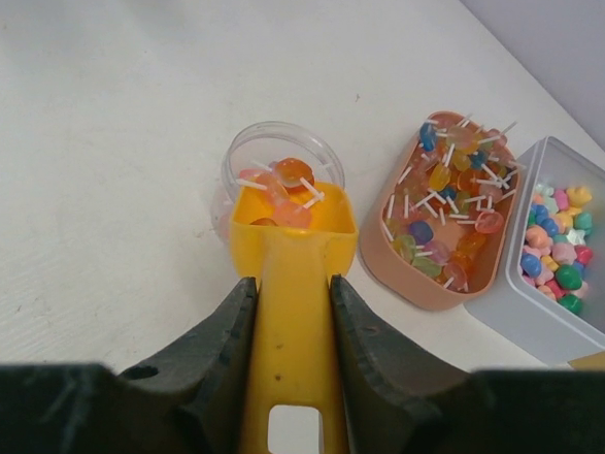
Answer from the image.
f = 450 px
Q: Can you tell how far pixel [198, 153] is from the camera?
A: 14.0 inches
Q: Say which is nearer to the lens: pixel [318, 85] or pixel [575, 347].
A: Pixel [575, 347]
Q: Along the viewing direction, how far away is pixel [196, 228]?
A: 12.6 inches
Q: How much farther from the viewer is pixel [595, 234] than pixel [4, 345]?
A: 7.1 inches
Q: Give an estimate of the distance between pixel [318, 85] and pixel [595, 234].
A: 12.0 inches
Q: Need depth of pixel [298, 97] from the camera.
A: 16.7 inches
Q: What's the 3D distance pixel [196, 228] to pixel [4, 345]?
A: 5.3 inches
